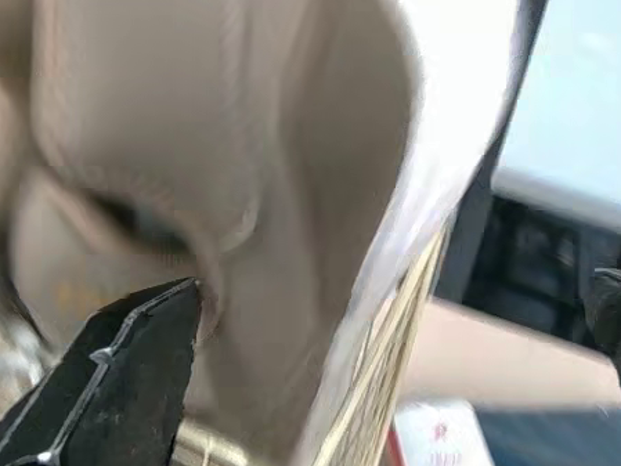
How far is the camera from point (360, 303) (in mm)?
97

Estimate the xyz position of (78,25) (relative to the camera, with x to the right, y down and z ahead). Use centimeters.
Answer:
(-3.6, -3.2, 8.6)

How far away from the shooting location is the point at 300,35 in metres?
0.079

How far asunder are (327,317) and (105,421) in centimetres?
4.4

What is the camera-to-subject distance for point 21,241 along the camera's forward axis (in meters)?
0.116

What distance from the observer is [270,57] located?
0.082 m

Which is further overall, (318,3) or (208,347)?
(208,347)

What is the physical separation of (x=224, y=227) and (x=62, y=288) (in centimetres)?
4.4

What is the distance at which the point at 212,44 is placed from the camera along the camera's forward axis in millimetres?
83

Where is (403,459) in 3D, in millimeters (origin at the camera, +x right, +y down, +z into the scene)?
(62, 153, 360)

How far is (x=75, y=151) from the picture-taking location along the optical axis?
0.099 meters

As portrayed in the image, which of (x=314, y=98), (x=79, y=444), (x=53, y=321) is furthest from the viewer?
(x=53, y=321)

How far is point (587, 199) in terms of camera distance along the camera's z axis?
2.204 ft

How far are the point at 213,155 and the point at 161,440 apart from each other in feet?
0.150

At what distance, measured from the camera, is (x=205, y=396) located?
0.386 feet

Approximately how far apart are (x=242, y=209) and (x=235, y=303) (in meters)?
0.020

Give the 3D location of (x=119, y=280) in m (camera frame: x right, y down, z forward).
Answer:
(-0.039, 0.010, 0.112)

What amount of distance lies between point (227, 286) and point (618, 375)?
72 millimetres

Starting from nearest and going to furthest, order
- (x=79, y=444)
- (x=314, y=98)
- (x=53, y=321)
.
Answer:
1. (x=79, y=444)
2. (x=314, y=98)
3. (x=53, y=321)

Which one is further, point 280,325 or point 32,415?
point 280,325

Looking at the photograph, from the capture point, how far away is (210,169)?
94mm

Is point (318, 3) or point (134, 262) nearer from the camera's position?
point (318, 3)

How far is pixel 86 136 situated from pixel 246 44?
0.113 ft
